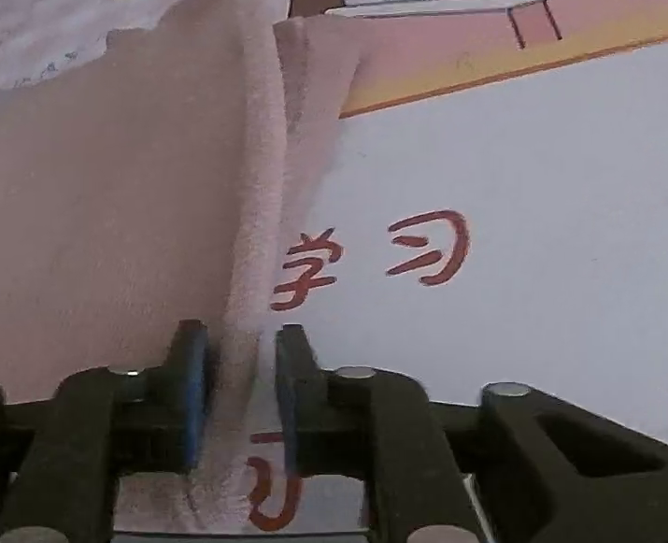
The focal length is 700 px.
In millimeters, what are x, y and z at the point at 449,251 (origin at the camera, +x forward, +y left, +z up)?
(183, -31, 5)

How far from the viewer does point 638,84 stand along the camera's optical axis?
19.4 centimetres

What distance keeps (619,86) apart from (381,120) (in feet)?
0.26

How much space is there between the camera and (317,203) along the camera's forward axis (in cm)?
21.3

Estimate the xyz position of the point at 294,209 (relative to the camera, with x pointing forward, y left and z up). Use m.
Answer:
(0.212, 0.012, 0.019)

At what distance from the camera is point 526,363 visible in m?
0.15

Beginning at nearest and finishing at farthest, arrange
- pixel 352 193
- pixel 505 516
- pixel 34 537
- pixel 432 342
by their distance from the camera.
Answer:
1. pixel 34 537
2. pixel 505 516
3. pixel 432 342
4. pixel 352 193

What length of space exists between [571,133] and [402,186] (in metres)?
0.05

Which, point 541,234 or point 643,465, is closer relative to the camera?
point 643,465

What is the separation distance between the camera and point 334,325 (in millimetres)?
181

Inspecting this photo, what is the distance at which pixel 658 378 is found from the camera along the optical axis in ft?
0.46

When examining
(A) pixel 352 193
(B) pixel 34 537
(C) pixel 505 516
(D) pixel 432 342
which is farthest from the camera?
(A) pixel 352 193

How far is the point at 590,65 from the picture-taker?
207mm

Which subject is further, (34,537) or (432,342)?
(432,342)

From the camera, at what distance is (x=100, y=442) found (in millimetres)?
75

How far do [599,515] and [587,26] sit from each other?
0.20 meters

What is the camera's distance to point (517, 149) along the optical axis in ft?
0.65

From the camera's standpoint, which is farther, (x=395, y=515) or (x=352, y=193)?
(x=352, y=193)

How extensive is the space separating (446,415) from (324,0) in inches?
9.72

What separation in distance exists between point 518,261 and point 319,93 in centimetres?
10.7

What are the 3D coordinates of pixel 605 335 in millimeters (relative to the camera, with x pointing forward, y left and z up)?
(151, -62, -16)

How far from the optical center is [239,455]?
5.58 inches
